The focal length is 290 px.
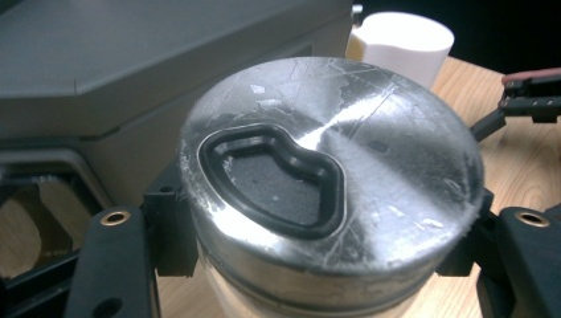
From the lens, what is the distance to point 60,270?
0.222ft

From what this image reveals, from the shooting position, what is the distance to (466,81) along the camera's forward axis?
0.390 metres

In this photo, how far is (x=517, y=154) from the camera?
0.287 metres

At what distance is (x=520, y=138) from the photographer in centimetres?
30.6

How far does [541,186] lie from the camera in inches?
10.19

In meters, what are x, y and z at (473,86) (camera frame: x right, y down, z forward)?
(0.257, -0.097, 0.381)

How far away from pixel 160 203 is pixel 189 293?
12.6 cm

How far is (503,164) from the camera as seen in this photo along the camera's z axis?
0.906 feet

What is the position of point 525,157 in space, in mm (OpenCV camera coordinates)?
(246, -2, 286)

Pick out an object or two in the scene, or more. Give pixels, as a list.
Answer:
- metal-lidded jar (331, 179)
- grey tray (132, 60)

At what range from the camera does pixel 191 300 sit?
174 millimetres

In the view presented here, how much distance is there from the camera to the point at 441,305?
0.179 meters
